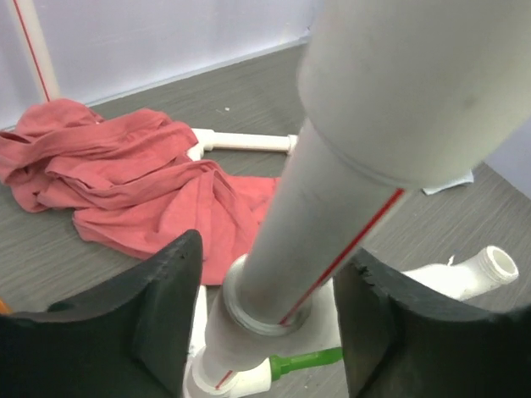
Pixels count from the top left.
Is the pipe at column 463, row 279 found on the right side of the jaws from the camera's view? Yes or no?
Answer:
Yes
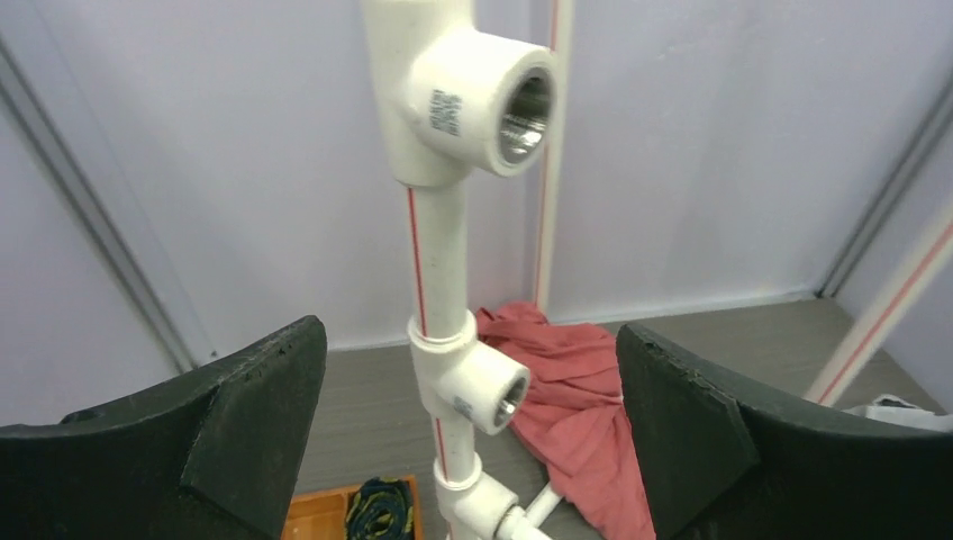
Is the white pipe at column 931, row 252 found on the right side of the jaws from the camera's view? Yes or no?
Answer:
Yes
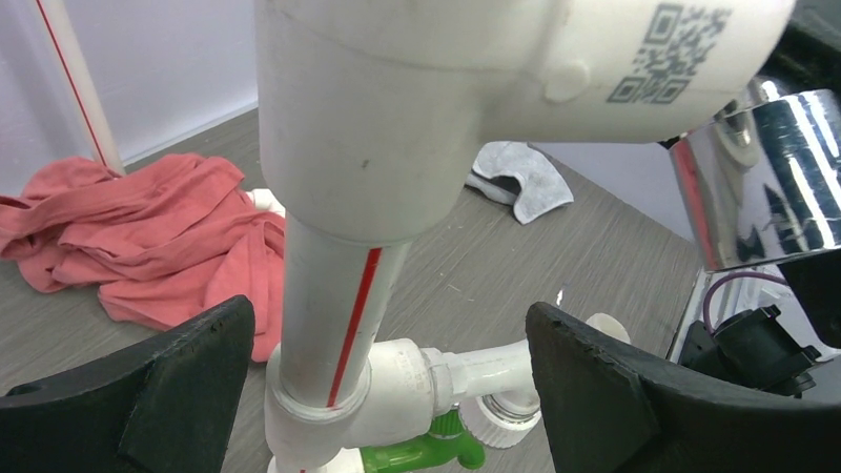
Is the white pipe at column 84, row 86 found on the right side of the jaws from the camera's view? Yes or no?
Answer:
No
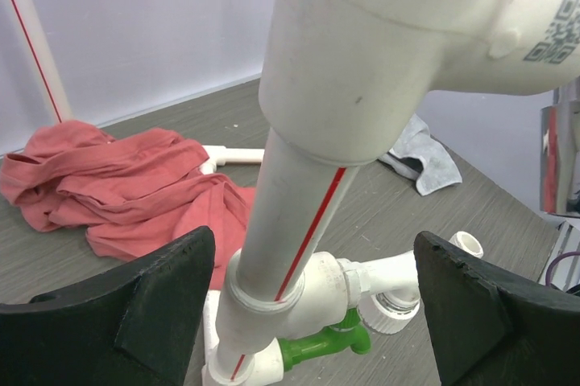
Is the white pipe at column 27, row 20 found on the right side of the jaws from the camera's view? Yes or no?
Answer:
No
